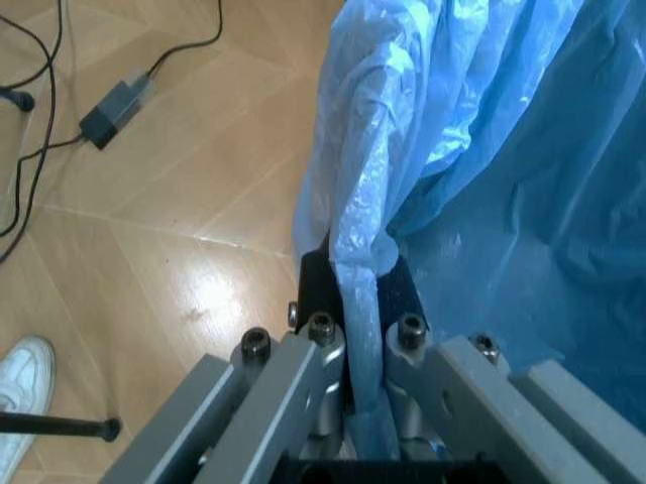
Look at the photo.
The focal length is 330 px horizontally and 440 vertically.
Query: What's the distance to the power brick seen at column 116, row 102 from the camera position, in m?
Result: Roughly 0.750 metres
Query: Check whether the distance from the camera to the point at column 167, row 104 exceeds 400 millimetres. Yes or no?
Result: Yes
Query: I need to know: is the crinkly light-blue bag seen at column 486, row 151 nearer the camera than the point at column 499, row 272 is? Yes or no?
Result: Yes
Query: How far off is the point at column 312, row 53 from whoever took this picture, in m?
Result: Roughly 0.908 metres
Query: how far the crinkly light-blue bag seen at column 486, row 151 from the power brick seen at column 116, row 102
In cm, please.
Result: Roughly 83.0 centimetres
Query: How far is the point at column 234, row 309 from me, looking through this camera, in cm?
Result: Roughly 74.4 centimetres
